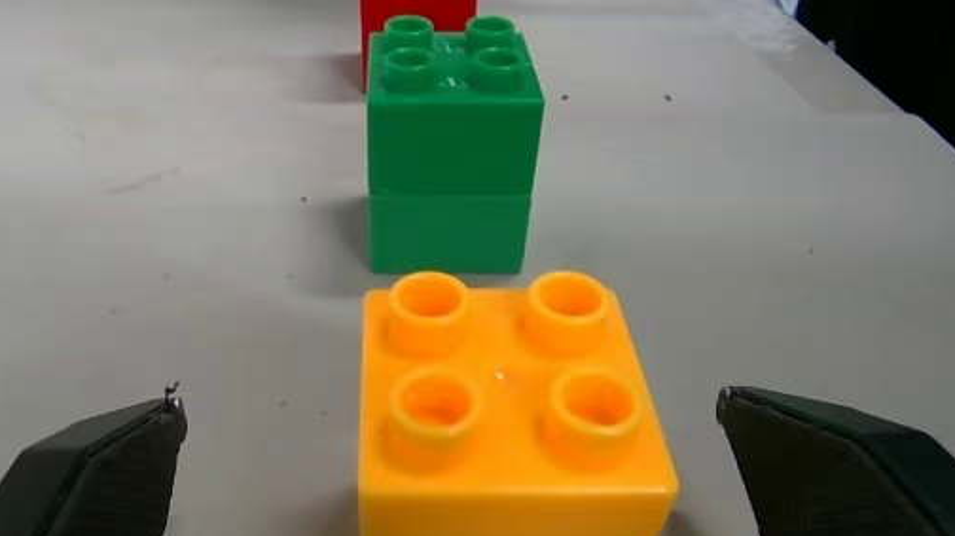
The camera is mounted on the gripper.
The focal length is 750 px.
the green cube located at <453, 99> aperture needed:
3 centimetres
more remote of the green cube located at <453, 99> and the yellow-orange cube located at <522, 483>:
The green cube
